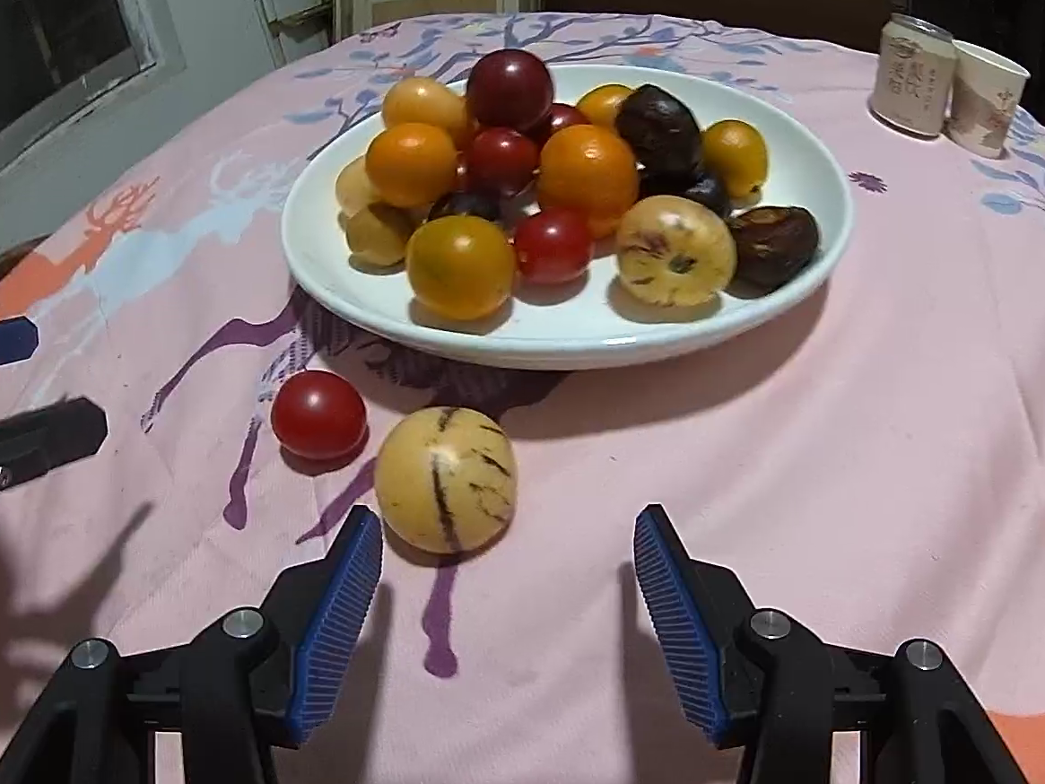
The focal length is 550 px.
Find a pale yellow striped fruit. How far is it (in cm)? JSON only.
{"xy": [447, 480], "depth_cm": 13.5}
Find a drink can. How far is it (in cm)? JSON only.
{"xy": [913, 76], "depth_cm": 28.2}
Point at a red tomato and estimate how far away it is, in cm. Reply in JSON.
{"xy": [319, 414], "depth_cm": 16.3}
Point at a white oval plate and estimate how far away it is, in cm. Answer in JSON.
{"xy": [795, 161], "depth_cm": 22.8}
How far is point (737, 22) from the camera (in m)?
0.985
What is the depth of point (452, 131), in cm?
22.1
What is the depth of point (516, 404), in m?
0.184
